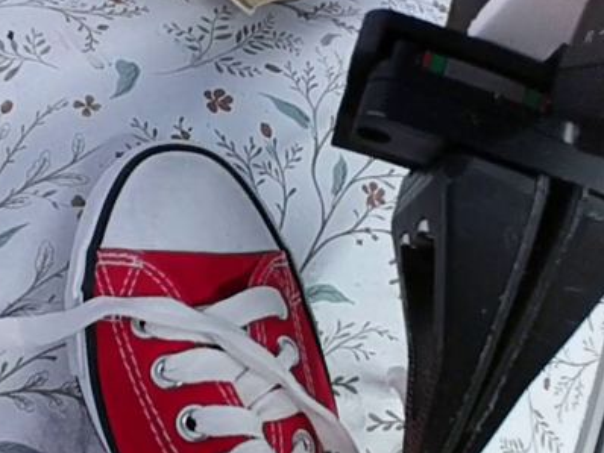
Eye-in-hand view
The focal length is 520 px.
Which is closer to the camera if you compare point (170, 135) and point (137, 256)?
Options: point (170, 135) | point (137, 256)
Answer:
point (137, 256)
How do point (342, 335) and point (5, 393) compare, which is closer to the camera?
Options: point (5, 393) | point (342, 335)
Answer:
point (5, 393)
How much distance separates the camera from point (368, 170)?
Options: 31 mm | 282 mm | 135 mm | 65 mm
Answer:
282 mm
Tell me how far it is between point (360, 368) and point (5, 393).
Options: 76 mm | 273 mm | 144 mm
Answer:
144 mm
How far is point (62, 2) from where the picture was taken?
Options: 248 mm | 405 mm
Answer:
248 mm
Estimate the camera's range to point (360, 368).
Options: 119 mm | 219 mm
Answer:
219 mm
